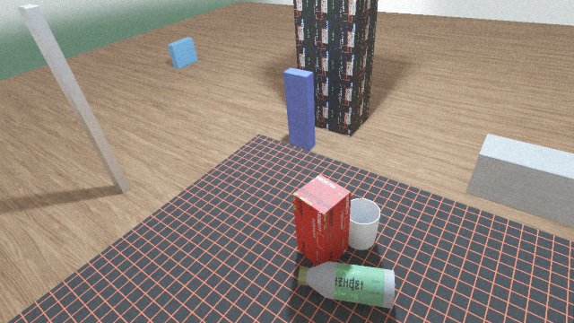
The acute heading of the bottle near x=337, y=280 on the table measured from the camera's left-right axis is 12°.
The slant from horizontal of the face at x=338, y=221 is 90°.
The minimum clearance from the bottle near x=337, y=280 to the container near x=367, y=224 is 0.06 m.
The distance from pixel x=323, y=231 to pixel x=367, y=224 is 0.10 m.
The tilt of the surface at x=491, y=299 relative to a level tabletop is 0°.
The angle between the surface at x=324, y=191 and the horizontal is 0°.
